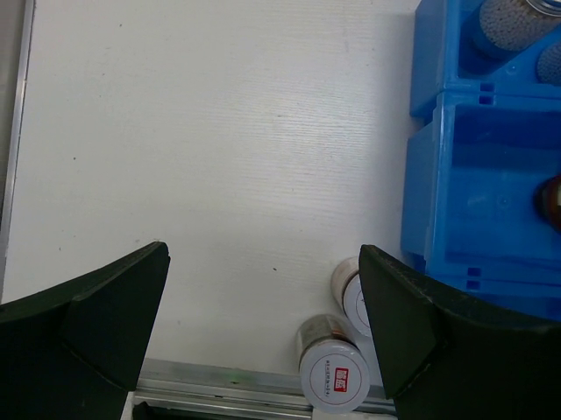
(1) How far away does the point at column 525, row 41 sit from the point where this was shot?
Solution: I'd estimate 28.4 cm.
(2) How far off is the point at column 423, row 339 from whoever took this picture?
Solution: Approximately 8.4 cm.
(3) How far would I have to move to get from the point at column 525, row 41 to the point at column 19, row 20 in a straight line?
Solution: That's roughly 54.0 cm.
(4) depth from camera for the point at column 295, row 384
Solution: Roughly 39.1 cm from the viewpoint.
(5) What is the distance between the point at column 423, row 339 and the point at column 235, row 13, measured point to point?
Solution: That's roughly 41.9 cm.
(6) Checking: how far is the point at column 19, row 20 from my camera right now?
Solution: 41.2 cm or so.
